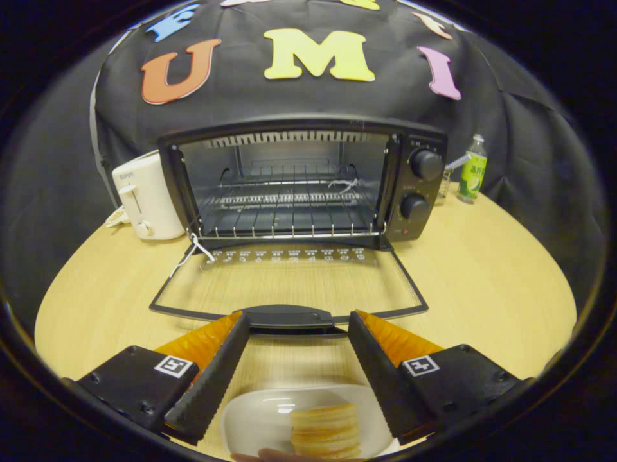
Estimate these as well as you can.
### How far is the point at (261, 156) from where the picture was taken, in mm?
399 millimeters

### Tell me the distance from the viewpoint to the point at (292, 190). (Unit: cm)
34.8 centimeters

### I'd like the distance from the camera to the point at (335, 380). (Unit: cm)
13.5 centimeters

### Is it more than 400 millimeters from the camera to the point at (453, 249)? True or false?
false

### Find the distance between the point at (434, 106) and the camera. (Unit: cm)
51.3 centimeters

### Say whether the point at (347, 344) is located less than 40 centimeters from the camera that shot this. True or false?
true

